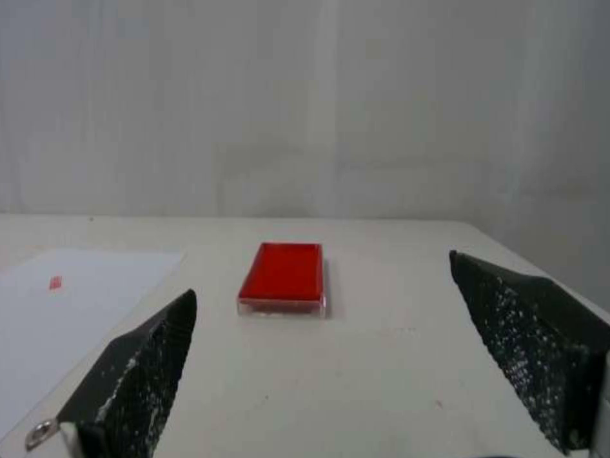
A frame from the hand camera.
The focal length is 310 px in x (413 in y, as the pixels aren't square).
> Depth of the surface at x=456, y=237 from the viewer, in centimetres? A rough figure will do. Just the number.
50
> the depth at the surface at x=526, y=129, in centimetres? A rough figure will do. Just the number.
53
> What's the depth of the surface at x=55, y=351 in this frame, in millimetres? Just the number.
252
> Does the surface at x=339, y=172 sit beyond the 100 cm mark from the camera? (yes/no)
no
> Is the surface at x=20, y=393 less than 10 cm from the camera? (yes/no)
no
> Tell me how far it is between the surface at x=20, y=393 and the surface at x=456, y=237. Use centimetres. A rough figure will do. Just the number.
53
